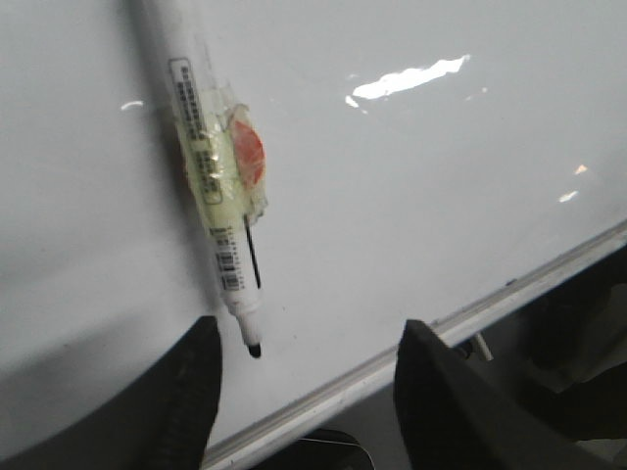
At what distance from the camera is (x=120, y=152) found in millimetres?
157

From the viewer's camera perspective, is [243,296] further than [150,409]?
Yes

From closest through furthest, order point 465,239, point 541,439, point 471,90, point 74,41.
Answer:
1. point 541,439
2. point 74,41
3. point 471,90
4. point 465,239

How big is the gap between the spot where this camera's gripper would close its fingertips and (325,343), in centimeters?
11.7

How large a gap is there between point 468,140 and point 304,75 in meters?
0.102

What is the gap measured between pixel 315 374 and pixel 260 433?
3.6 centimetres

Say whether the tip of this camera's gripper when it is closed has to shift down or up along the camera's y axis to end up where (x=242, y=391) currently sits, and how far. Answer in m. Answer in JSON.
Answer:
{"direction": "down", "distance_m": 0.043}

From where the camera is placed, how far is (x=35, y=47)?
0.137m

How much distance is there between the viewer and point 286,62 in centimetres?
17.9

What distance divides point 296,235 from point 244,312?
0.042 metres

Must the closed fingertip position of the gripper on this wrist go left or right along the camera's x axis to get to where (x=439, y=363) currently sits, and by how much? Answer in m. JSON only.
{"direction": "right", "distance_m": 0.024}

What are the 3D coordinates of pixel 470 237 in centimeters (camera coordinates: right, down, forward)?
(8.7, 1.2, 26.8)

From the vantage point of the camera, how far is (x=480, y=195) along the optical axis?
262 mm

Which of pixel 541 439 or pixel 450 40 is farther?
pixel 450 40

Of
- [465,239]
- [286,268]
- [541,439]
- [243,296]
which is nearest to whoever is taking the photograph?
[541,439]

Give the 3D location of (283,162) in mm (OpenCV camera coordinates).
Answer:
(-12, -21, 189)

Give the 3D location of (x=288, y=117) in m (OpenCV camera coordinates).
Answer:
(-0.010, -0.037, 0.185)

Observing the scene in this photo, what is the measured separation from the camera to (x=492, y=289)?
0.295 metres

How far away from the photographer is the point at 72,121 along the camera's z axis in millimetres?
148

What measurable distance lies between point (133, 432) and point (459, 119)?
20.9 centimetres

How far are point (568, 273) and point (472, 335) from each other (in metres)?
0.095

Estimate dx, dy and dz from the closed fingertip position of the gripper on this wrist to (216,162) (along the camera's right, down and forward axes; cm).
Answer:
(-3.0, -5.0, 3.5)

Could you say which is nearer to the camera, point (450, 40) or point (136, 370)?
point (136, 370)

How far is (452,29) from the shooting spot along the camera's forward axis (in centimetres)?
21.8

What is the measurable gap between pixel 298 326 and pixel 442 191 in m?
0.099

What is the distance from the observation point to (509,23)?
237 millimetres

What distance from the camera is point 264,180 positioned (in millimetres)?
178
